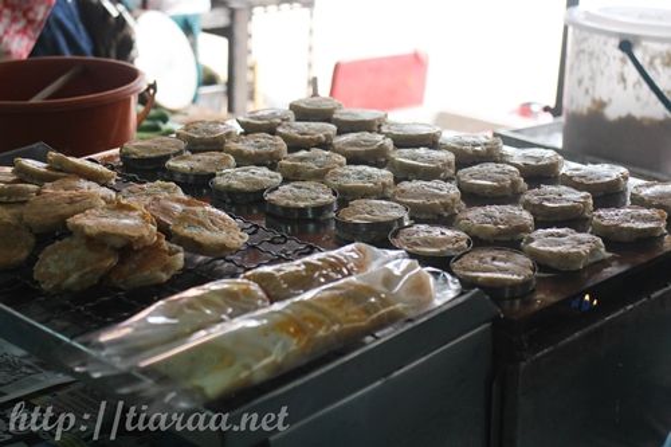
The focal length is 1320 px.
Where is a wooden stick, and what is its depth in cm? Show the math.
Position in the image: (57, 83)
Endpoints: (28, 101), (82, 66)
Apparent size = sqrt((82 - 28)**2 + (101 - 66)**2) = 64 px
Actual size ~ 9.8 cm
Depth = focal length * actual size / apparent size = 1320 * 9.8 / 64 = 202.1 cm
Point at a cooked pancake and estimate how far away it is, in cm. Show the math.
Position in the image: (564, 249)
Endpoints: (522, 244), (604, 251)
Apparent size = sqrt((604 - 522)**2 + (251 - 244)**2) = 82 px
Actual size ~ 9.2 cm
Depth = focal length * actual size / apparent size = 1320 * 9.2 / 82 = 148.1 cm
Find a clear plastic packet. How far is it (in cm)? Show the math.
Position in the image: (290, 334)
Endpoints: (124, 391), (448, 275)
Apparent size = sqrt((448 - 124)**2 + (391 - 275)**2) = 344 px
Actual size ~ 32.1 cm
Depth = focal length * actual size / apparent size = 1320 * 32.1 / 344 = 123.2 cm
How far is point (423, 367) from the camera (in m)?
1.298
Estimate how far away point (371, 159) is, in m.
1.845
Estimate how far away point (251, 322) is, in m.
1.228
